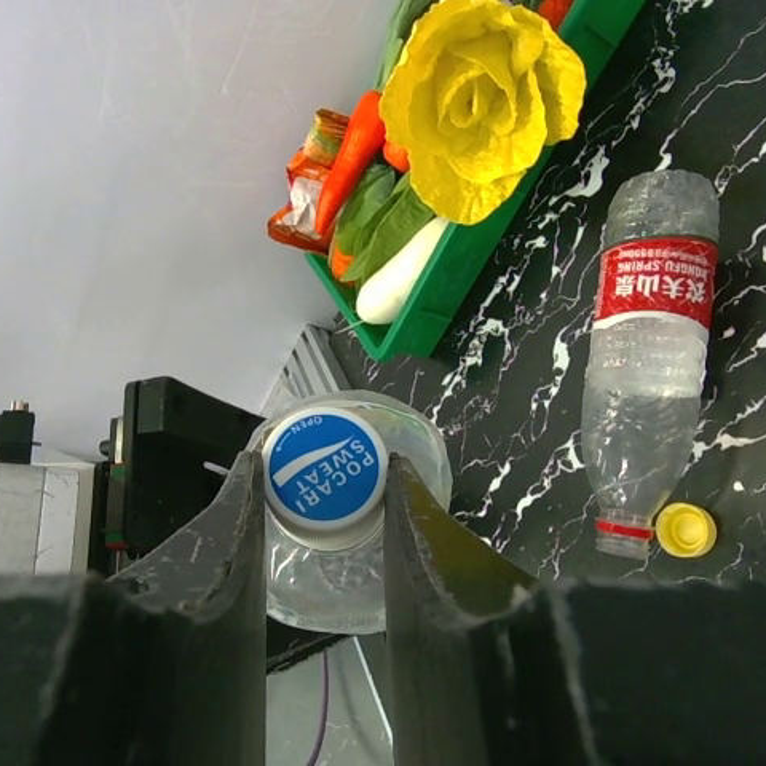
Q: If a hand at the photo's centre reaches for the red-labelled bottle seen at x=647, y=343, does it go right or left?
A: Right.
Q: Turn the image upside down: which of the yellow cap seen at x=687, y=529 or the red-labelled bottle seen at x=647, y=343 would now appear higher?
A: The yellow cap.
